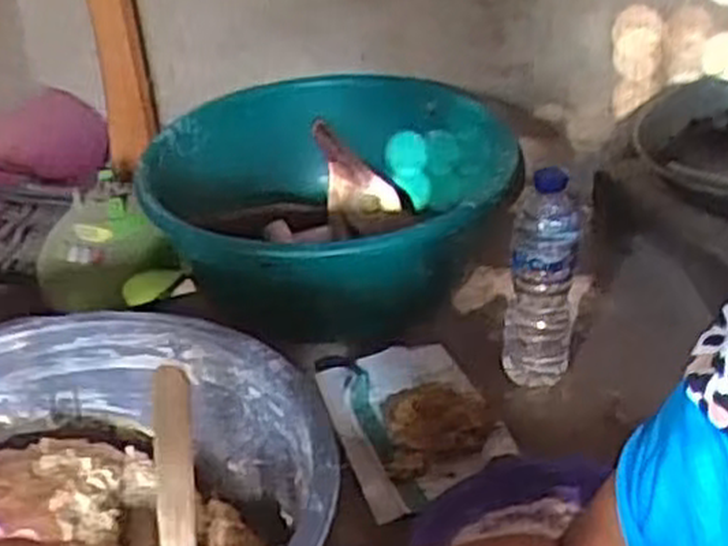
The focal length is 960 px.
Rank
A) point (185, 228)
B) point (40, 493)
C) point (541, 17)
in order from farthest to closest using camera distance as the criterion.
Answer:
1. point (541, 17)
2. point (185, 228)
3. point (40, 493)

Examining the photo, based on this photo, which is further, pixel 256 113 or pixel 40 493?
pixel 256 113

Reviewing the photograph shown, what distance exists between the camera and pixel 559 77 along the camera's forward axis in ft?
3.935

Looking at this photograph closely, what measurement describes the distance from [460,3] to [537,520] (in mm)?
621

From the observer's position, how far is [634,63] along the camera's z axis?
1162 mm

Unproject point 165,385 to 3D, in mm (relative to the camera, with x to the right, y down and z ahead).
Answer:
(-117, 67, 562)

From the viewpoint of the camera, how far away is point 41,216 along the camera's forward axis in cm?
119.7

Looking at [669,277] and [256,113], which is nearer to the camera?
[669,277]

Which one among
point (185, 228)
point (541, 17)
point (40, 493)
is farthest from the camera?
point (541, 17)

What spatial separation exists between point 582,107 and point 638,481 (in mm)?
908

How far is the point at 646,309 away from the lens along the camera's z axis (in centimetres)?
103.1

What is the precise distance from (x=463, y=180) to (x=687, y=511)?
0.846 metres

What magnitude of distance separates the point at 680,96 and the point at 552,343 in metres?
0.354

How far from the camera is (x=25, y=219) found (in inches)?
46.91

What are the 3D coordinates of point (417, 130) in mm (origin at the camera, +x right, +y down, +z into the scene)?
(67, -180, 1210)

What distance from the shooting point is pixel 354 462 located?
890mm

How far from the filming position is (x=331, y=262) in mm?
943

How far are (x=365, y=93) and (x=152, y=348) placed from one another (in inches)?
20.62

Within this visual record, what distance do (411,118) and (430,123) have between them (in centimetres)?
2.5

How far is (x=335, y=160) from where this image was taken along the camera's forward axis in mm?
1196

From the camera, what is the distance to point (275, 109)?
1224 millimetres

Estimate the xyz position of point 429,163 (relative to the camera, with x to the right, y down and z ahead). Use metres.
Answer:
(0.083, -0.140, 1.224)

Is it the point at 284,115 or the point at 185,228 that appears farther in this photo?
the point at 284,115
